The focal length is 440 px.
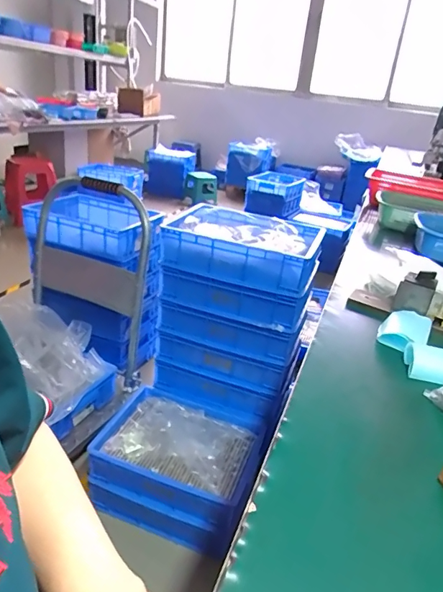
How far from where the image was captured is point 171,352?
1.31 metres

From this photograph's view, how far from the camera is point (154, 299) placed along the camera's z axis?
66.30 inches

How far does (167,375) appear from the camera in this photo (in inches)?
52.71

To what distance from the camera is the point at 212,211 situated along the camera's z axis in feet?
4.45

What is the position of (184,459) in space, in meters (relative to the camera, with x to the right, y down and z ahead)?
(-0.094, 0.416, 1.115)

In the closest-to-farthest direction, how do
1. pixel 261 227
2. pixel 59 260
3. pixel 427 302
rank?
1. pixel 427 302
2. pixel 261 227
3. pixel 59 260

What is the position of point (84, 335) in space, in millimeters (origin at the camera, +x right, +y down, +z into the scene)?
(-391, 112, 1249)

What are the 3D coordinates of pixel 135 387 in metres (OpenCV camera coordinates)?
(-0.275, 0.294, 1.401)

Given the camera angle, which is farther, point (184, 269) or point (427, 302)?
point (184, 269)

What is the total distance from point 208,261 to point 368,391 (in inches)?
25.32

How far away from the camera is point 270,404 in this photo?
124.8 cm

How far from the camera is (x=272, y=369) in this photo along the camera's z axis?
1.20 metres

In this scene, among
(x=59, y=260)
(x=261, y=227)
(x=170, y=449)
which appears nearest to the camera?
(x=170, y=449)

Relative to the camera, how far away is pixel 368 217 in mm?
1506

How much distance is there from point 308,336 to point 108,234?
97.9 cm

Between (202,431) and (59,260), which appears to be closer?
(202,431)

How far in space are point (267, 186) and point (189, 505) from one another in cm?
211.5

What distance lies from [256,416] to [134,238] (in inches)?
26.59

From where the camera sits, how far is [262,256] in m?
1.09

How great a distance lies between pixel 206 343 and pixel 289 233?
0.39 meters

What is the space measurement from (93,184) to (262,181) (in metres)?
1.66

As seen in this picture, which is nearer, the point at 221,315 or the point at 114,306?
the point at 221,315

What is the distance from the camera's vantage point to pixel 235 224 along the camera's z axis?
1323 millimetres
